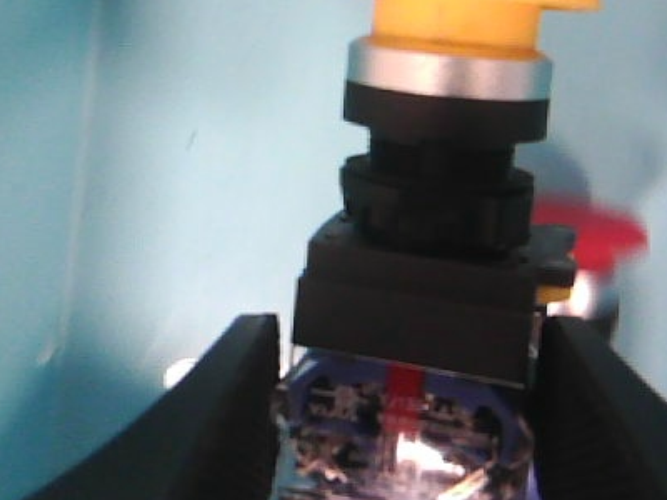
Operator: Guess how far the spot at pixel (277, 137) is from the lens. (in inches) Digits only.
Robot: 8.3
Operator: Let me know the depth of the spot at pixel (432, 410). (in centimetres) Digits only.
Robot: 10.9
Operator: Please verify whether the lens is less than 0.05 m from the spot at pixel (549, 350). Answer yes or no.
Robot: no
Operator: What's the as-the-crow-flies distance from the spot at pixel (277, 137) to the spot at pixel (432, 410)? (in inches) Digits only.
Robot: 4.6
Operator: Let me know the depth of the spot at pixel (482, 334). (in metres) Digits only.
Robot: 0.103
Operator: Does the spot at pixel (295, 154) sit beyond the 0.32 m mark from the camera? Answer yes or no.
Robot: no
